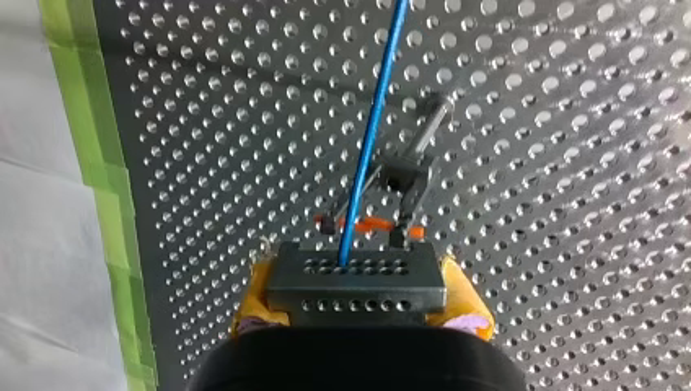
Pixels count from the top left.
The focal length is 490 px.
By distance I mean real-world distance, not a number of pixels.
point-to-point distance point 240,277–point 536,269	23.9 cm.
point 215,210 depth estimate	39.9 cm.
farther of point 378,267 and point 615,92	Point 615,92.
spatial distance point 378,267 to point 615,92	22.2 cm.
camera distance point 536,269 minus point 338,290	22.2 cm.
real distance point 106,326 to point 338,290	49.4 cm.
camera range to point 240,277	42.4 cm.
